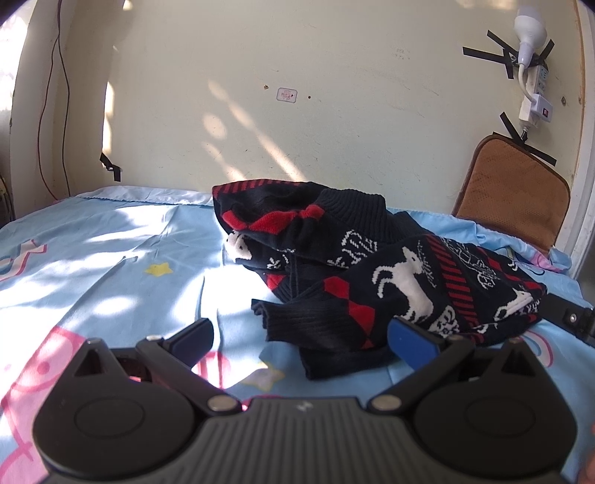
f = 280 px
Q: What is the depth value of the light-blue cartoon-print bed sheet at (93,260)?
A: I'd estimate 228 millimeters.
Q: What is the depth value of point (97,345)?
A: I'd estimate 74 millimeters.
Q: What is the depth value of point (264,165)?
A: I'd estimate 468 millimeters.
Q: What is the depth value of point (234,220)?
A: I'd estimate 208 millimeters.
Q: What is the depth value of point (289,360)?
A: I'd estimate 175 millimeters.
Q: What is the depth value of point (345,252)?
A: I'd estimate 213 millimeters.
